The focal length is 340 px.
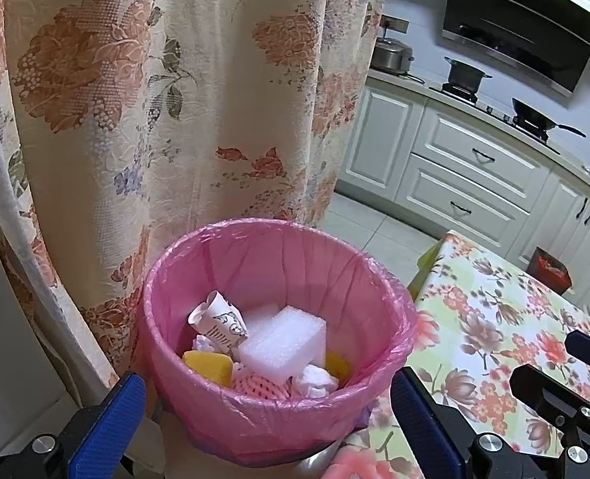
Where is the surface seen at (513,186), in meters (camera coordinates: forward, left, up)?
(1.503, -1.153, 0.316)

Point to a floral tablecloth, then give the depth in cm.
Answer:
(487, 361), 37.0 cm

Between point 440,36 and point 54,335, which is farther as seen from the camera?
point 440,36

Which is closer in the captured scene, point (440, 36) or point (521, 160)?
point (521, 160)

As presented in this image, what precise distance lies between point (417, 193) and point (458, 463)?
1.89 metres

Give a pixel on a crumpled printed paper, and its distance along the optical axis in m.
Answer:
[217,322], 0.359 m

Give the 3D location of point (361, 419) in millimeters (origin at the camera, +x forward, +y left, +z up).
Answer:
(278, -65, -165)

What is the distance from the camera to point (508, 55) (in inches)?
60.57

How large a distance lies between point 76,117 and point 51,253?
3.78 inches

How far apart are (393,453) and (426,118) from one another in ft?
5.58

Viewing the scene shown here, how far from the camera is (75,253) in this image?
0.20 meters

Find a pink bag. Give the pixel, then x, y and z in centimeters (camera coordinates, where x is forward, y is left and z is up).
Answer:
(284,416), at (20.1, 0.5, -11.6)

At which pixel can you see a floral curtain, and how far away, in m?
(171, 87), 0.263 m

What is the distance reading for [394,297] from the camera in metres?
0.31

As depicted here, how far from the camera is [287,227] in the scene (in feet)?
1.29

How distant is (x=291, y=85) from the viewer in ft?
1.16

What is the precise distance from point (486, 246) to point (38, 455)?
201.8 centimetres

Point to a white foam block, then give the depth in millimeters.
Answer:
[282, 342], 312 millimeters

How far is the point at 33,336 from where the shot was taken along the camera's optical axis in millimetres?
187

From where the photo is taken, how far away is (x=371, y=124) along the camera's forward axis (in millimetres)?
1770

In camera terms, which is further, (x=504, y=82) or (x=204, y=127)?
(x=504, y=82)

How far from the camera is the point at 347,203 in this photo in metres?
2.01
